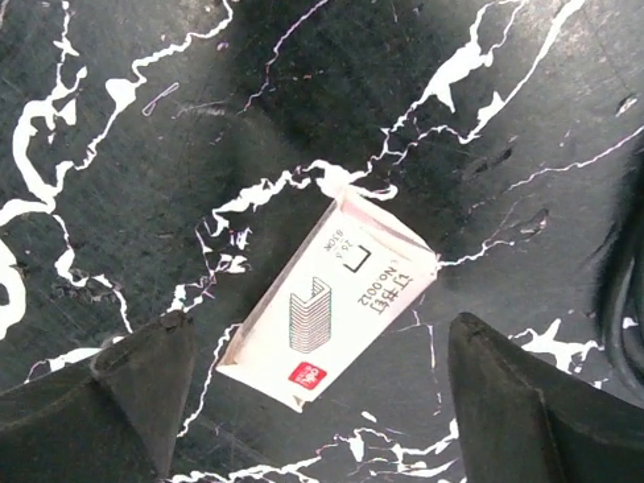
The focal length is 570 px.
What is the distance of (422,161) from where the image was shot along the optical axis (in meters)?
0.142

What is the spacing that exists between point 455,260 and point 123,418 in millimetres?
95

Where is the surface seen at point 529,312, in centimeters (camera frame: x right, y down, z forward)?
(6.1, 2.0, 16.3)

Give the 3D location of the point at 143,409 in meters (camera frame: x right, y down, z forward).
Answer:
(-0.033, 0.032, 0.108)

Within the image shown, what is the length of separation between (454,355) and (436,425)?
7.2cm

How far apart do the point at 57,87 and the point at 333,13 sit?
6.9cm

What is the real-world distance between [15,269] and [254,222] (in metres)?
0.076

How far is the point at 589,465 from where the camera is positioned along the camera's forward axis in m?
0.059

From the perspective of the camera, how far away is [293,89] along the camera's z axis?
0.446ft

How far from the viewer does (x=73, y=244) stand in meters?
0.166

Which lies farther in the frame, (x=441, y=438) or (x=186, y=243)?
(x=441, y=438)

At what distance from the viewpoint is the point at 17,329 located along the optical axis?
0.607ft

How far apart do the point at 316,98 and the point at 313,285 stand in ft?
0.148

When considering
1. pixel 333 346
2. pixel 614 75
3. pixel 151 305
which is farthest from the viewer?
pixel 151 305

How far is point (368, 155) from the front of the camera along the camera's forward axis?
143 mm

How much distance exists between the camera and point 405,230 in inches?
5.98

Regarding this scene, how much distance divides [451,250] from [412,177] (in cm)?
2.4

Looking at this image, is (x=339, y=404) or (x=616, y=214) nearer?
(x=616, y=214)

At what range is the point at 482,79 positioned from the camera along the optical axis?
0.130m

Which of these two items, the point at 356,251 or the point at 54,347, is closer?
the point at 356,251

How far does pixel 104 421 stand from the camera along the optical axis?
9.2 cm

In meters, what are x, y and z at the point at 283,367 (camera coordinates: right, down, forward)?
(-0.010, 0.034, 0.155)

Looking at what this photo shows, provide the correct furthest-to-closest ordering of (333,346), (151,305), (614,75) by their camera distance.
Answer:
(151,305)
(333,346)
(614,75)
